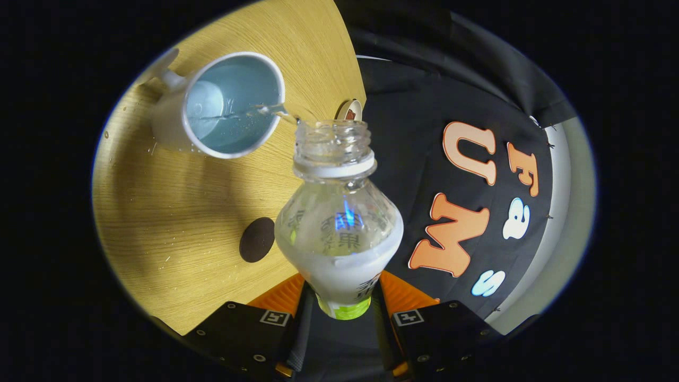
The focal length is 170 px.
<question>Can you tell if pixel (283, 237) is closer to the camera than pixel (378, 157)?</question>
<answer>Yes</answer>
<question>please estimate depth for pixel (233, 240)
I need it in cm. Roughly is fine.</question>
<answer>21 cm</answer>
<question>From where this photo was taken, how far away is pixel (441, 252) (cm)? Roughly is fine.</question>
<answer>60 cm</answer>
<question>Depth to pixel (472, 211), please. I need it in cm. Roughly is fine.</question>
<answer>59 cm</answer>
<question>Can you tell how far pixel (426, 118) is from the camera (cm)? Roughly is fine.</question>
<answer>65 cm</answer>
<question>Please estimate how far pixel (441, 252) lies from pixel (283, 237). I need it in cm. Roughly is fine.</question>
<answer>71 cm</answer>
